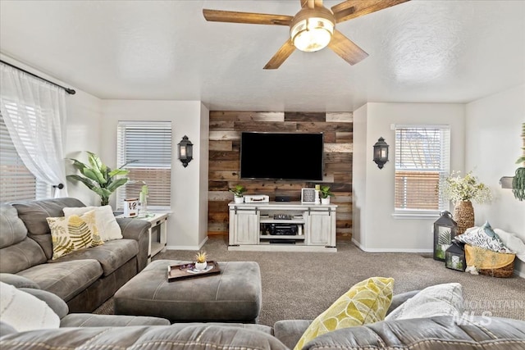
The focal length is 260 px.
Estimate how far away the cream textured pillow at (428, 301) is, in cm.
96.6
